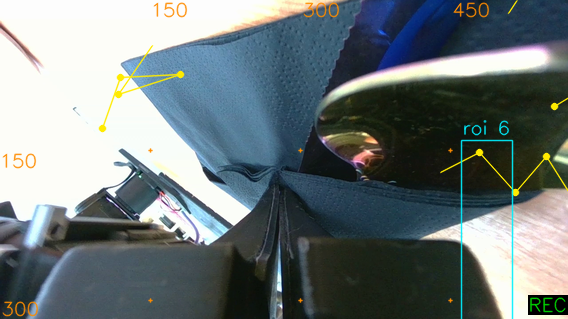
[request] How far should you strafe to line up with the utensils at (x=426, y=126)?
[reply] right: 37mm
